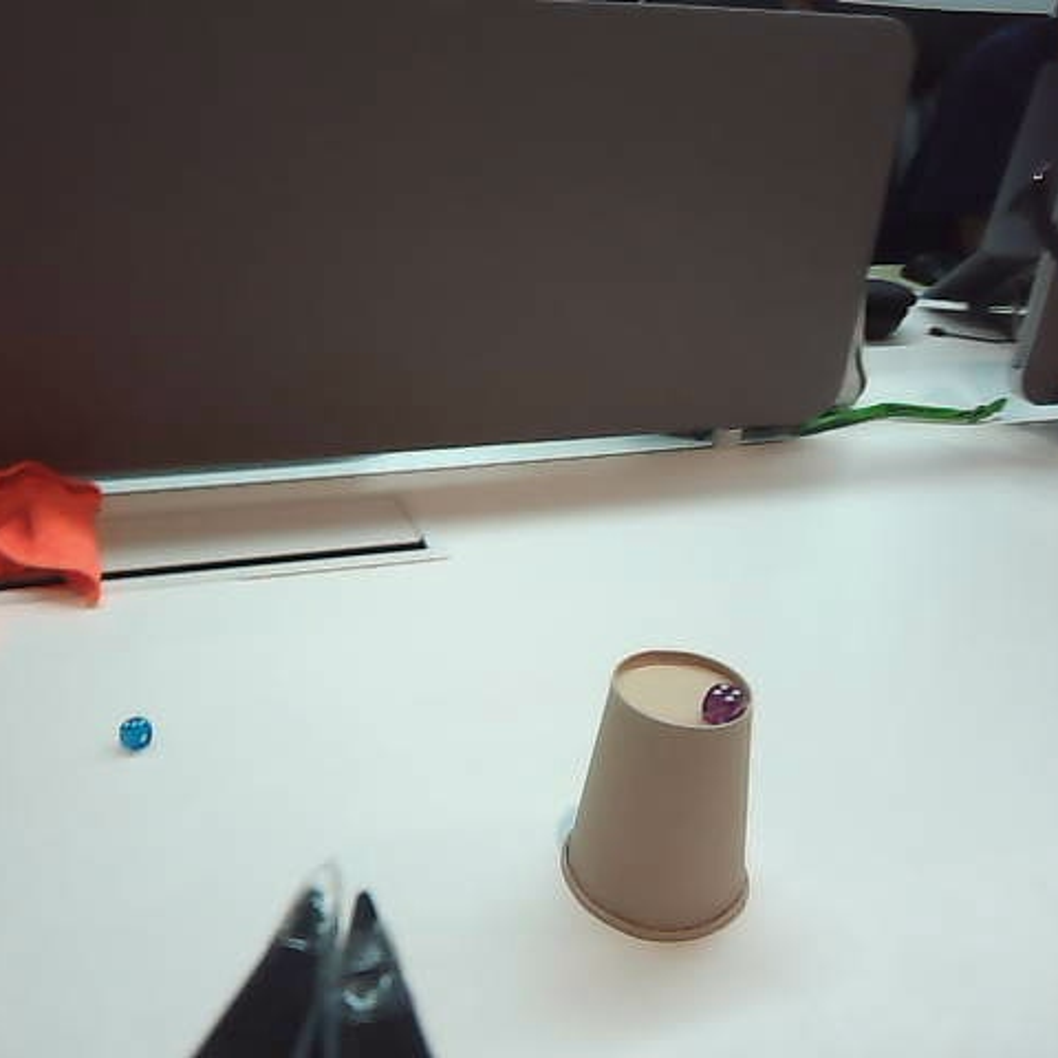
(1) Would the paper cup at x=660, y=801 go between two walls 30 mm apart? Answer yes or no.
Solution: no
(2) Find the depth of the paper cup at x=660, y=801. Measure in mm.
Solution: About 372 mm.
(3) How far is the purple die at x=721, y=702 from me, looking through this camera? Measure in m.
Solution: 0.37 m or so.
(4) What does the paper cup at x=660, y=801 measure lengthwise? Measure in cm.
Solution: Best guess, 11 cm.
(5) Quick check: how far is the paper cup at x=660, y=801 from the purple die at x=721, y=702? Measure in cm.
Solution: About 4 cm apart.
